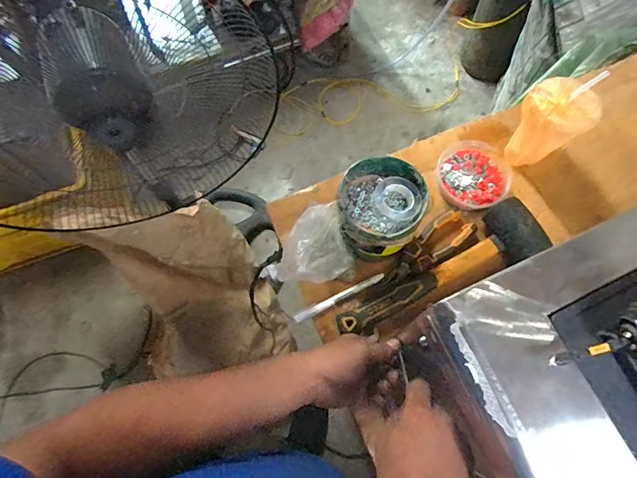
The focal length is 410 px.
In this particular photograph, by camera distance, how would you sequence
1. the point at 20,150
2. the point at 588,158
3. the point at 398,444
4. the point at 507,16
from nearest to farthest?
the point at 398,444 → the point at 588,158 → the point at 20,150 → the point at 507,16

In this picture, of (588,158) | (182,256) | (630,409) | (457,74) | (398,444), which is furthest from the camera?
(457,74)

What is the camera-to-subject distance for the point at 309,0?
56.27 inches

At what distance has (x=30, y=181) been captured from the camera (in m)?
1.154

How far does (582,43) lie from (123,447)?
1.240 metres

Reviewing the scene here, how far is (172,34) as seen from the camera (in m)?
1.579

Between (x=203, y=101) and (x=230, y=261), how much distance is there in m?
0.754

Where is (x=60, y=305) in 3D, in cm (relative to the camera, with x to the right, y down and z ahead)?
(-82.1, 20.9, 141.3)

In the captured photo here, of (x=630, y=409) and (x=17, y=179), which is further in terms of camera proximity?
(x=17, y=179)

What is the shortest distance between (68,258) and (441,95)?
1.494m

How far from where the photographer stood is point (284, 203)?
63.8 centimetres

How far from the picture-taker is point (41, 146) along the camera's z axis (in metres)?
1.090

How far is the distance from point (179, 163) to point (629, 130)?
4.571 ft

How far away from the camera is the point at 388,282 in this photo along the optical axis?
590 millimetres

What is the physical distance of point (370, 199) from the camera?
0.536 meters

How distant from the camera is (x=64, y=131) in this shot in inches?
43.82

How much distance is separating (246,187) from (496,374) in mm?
1407

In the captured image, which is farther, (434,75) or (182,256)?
(434,75)

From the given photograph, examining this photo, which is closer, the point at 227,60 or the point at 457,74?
the point at 227,60

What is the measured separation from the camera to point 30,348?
135.2 cm

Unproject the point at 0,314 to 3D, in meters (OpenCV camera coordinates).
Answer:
(-0.966, 0.225, 1.368)

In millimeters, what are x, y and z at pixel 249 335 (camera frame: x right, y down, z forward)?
(-183, 257, 1148)

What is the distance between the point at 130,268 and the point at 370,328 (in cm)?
62.6
